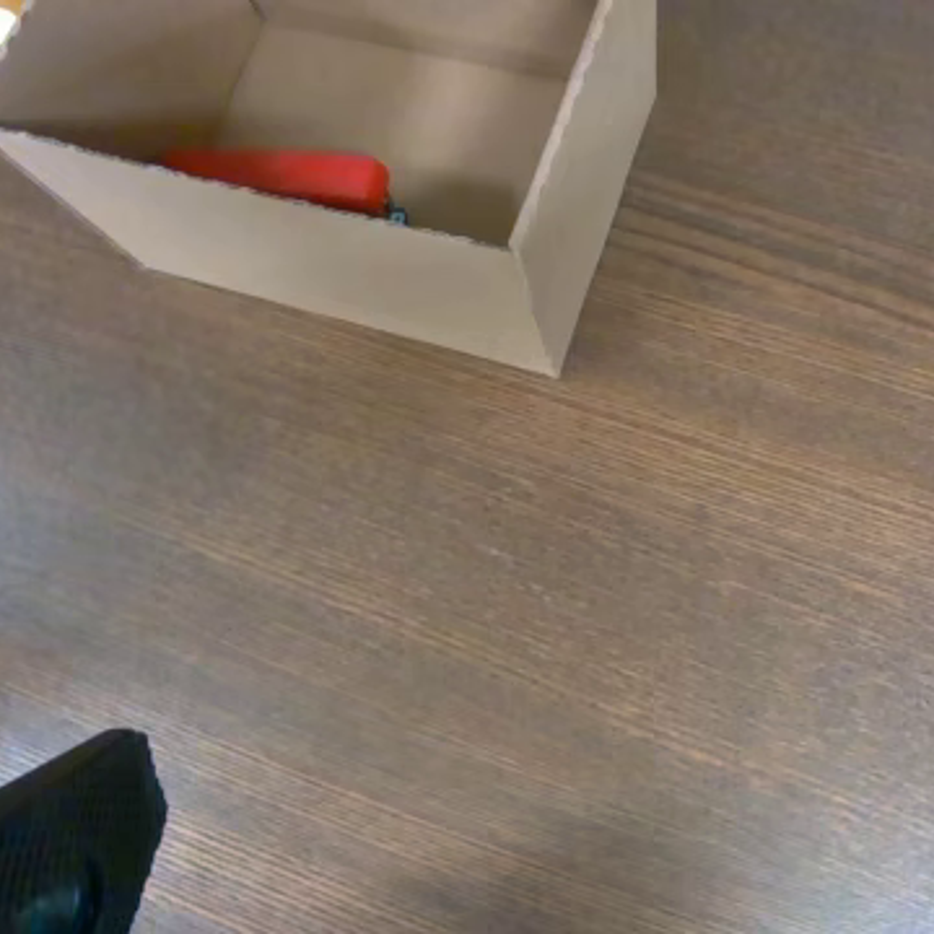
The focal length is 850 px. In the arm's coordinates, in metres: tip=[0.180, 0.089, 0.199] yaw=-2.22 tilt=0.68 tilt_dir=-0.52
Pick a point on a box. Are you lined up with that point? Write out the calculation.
Box: at (494, 92)
Where the gripper would land if it went straight down: (624, 710)
Offset right in the picture: about -0.054 m
Offset up in the picture: about 0.259 m
Picture right, in the arm's axes = (cos(yaw), sin(yaw)) = (cos(-2.22), sin(-2.22)) = (-0.605, -0.797)
Picture up, in the arm's axes = (-sin(yaw), cos(yaw)) = (0.797, -0.605)
Move = offset right * picture right + offset up * picture up = -0.054 * (-0.605, -0.797) + 0.259 * (0.797, -0.605) = (0.239, -0.114) m
Target = tip + move = (0.180, 0.089) + (0.239, -0.114) = (0.419, -0.025) m
Distance to move = sqrt(0.239^2 + (-0.114)^2) = 0.265 m
Lined up (within 0.02 m)? 0.265 >= 0.02, so no
